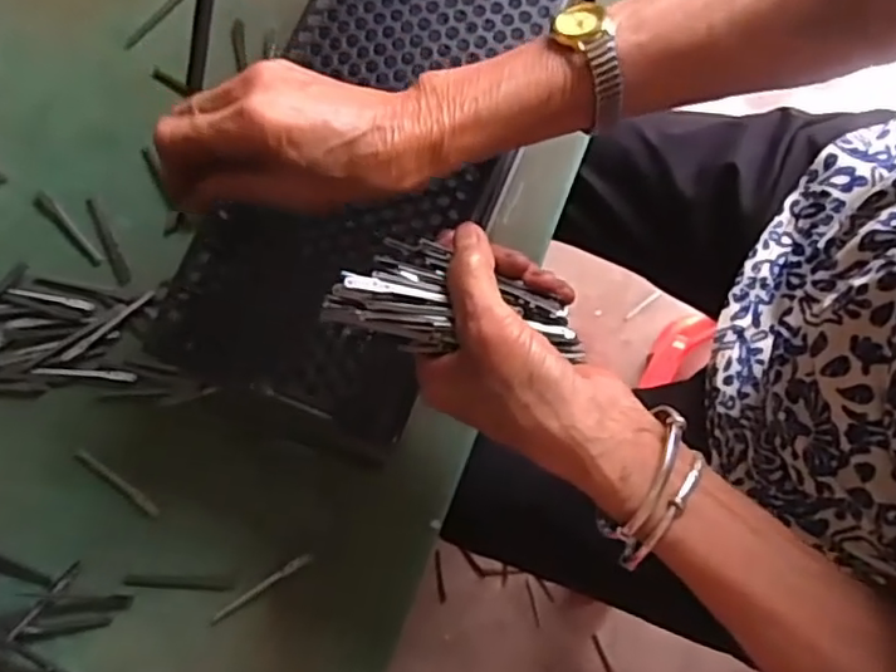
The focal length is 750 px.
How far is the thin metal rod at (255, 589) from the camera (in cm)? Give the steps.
Edges: (211, 621), (312, 554)
True span ~ 7.0 cm
Span in pixels = sqrt((312 - 211)**2 + (621 - 554)**2) = 121 px
Depth = focal length * true span / span in pixels = 750 * 7.0 / 121 = 43.4 cm
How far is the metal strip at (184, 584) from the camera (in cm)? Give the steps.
Edges: (122, 580), (234, 584)
True span ~ 6.5 cm
Span in pixels = sqrt((234 - 122)**2 + (584 - 580)**2) = 112 px
Depth = focal length * true span / span in pixels = 750 * 6.5 / 112 = 43.5 cm
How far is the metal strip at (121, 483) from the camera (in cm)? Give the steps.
Edges: (77, 450), (159, 515)
True span ~ 6.3 cm
Span in pixels = sqrt((159 - 77)**2 + (515 - 450)**2) = 105 px
Depth = focal length * true span / span in pixels = 750 * 6.3 / 105 = 45.0 cm
